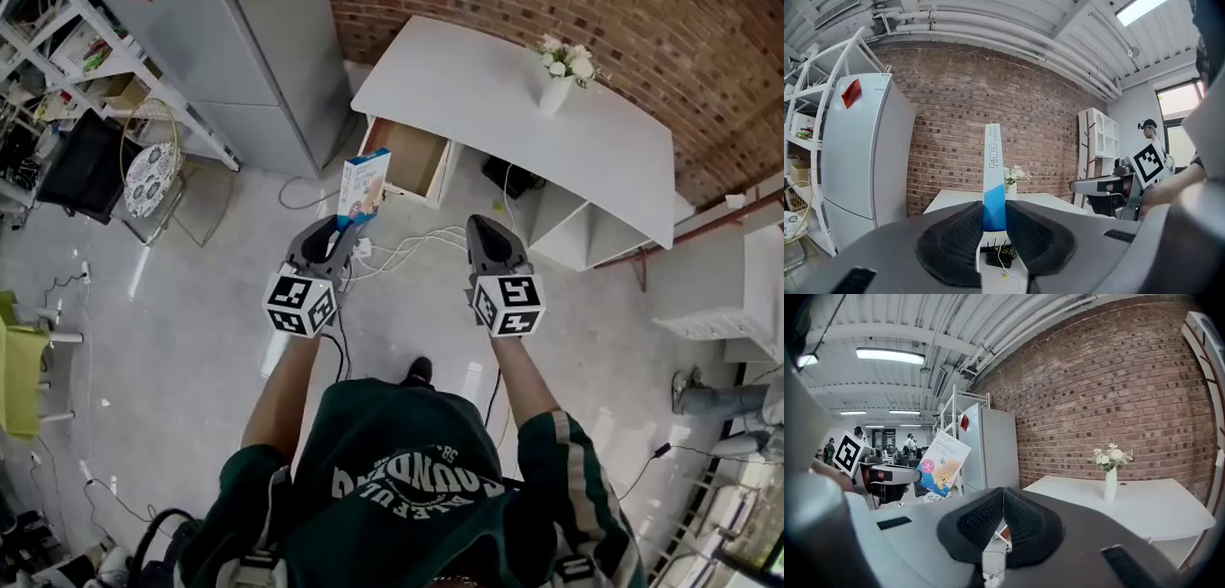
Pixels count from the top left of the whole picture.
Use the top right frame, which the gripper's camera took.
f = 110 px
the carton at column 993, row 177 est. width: 2.2 cm
